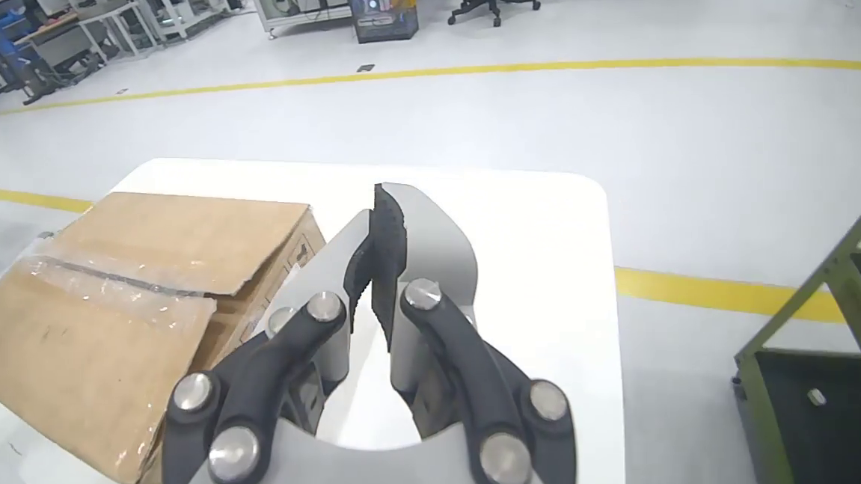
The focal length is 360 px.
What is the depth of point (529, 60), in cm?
217.1
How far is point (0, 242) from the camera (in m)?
1.960
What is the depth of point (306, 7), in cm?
332.9
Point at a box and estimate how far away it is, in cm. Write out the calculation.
Position in the image: (147, 290)
Edge pixels: (43, 435), (200, 198)
Apparent span = √((200 − 43)² + (435 − 198)²) = 284 px
Physical span ≈ 23.8 cm
Depth = focal length × physical span ÷ apparent span = 360 × 23.8 ÷ 284 = 30.2 cm
